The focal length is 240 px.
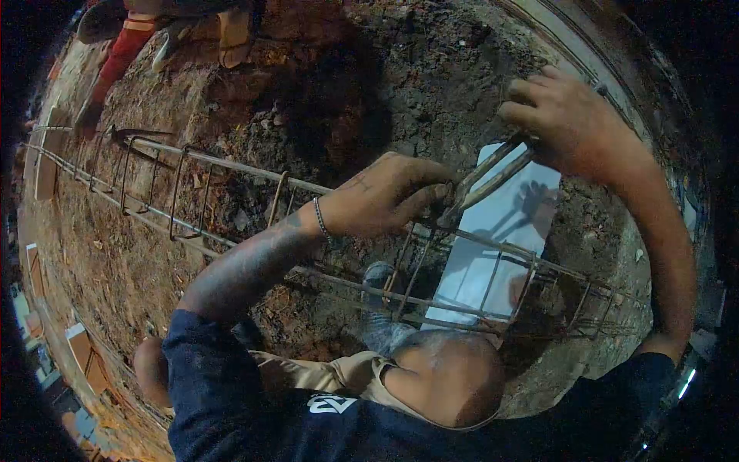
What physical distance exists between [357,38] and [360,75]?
0.414ft

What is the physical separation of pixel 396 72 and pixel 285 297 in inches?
25.04

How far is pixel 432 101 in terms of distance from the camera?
1.643 ft

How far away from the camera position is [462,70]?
502 millimetres

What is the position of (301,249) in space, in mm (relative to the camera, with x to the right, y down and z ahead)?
(-172, 52, 566)

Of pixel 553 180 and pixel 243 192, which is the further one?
pixel 243 192

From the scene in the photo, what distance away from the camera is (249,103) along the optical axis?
50.0 centimetres

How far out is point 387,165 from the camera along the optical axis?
204mm

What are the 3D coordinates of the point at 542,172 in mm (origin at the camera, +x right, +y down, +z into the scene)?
(330, -106, 361)

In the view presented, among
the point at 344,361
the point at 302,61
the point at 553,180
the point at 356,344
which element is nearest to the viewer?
the point at 553,180

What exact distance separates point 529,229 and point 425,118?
0.338 meters

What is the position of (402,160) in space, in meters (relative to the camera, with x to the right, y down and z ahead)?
(0.027, -0.060, 0.202)

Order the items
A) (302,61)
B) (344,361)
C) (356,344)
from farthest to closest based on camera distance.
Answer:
(356,344), (302,61), (344,361)

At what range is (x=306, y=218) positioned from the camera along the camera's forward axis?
0.208 meters

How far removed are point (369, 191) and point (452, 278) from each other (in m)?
0.414

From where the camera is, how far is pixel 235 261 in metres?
0.199

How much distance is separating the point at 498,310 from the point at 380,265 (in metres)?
0.265

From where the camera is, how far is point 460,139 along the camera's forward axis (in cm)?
52.7

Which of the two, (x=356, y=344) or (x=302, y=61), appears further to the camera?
(x=356, y=344)

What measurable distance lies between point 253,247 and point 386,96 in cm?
46.3

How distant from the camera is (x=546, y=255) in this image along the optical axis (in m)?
0.596

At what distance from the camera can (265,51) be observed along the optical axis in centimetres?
47.7

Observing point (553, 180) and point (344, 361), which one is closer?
point (553, 180)
